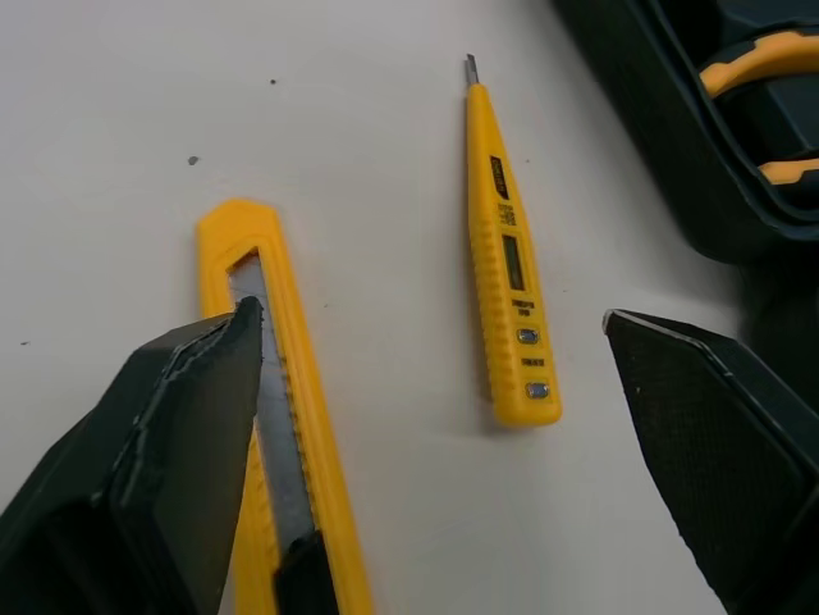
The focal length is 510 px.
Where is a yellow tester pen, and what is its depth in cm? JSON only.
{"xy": [509, 300], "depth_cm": 14.6}
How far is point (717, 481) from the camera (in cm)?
6.8
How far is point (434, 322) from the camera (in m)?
0.149
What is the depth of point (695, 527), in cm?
7.3
